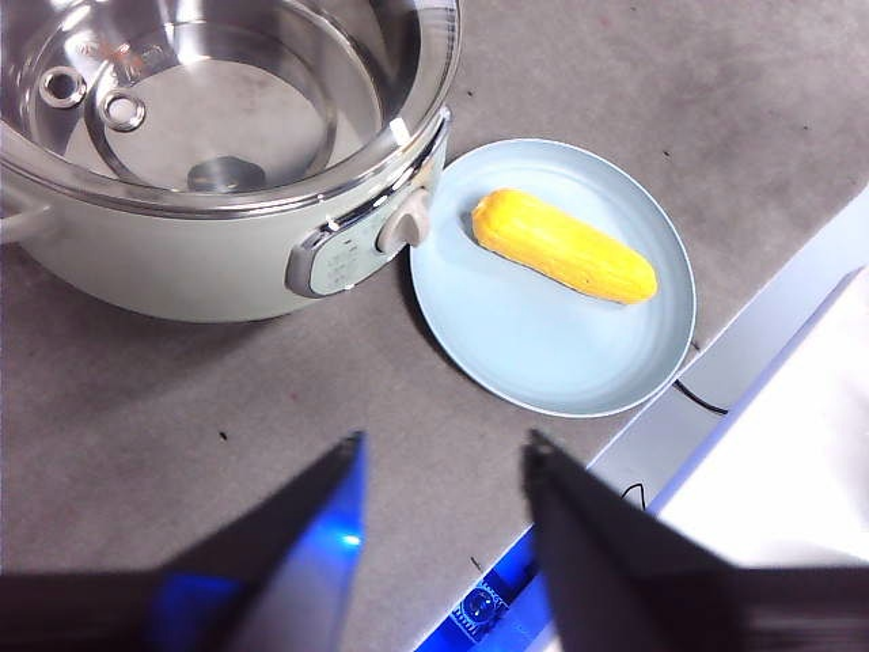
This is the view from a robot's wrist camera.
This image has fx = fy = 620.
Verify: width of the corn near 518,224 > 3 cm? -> Yep.
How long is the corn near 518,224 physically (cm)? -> That's around 13.0 cm.
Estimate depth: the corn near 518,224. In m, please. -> Maybe 0.391 m.
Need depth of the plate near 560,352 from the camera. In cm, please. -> I'd estimate 40.0 cm.
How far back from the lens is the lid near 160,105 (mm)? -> Somewhere near 368 mm.
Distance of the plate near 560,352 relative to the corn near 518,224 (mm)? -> 87 mm or so.
